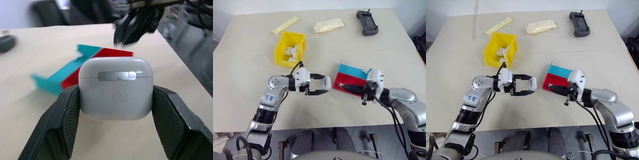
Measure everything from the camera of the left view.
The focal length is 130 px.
The breadth of the white case seen at (116,87) is about 5.1 cm.
The photo places the white case seen at (116,87) at a depth of 8.8 cm.
